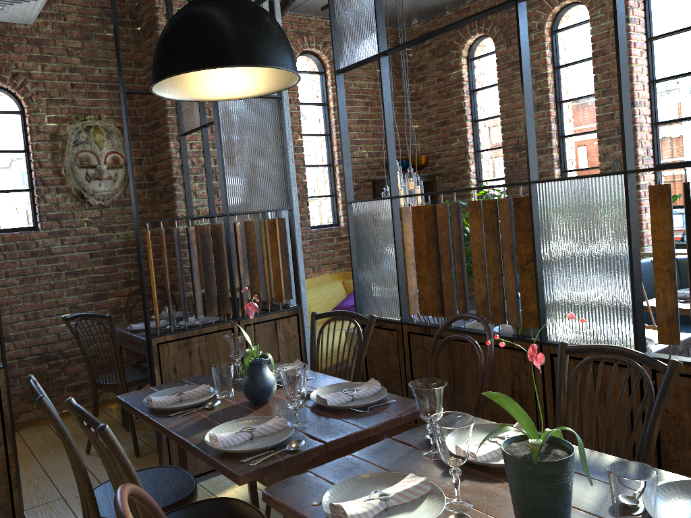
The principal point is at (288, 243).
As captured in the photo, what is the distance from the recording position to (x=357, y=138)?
617 cm

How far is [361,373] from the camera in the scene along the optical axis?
262 centimetres

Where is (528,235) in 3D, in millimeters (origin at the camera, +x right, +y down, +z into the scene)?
(896, -32, 2230)

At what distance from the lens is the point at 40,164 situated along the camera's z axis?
4440 millimetres

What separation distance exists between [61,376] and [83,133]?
186 centimetres

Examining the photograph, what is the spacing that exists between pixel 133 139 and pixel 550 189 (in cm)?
354

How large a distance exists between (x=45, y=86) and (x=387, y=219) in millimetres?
3001

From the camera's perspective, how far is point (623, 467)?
45.9 inches

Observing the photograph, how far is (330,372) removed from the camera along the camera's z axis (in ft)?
8.99

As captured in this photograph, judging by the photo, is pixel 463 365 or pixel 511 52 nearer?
pixel 463 365

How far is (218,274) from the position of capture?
10.8ft

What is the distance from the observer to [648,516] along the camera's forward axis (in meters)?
1.10

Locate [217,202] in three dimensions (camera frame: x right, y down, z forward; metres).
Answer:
(-0.58, -0.34, 4.85)

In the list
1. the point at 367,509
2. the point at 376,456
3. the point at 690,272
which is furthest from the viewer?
the point at 690,272

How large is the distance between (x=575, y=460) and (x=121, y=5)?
182 inches

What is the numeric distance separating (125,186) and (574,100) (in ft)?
12.9

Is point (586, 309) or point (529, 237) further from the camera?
point (529, 237)

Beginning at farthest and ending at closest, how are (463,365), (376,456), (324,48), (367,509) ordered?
1. (324,48)
2. (463,365)
3. (376,456)
4. (367,509)

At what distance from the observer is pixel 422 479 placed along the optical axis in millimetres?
1343

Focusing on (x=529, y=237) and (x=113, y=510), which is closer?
(x=113, y=510)

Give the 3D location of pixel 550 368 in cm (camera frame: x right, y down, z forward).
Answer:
(96, 46, 219)

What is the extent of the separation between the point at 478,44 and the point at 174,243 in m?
3.69

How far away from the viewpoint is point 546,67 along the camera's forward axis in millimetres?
5280
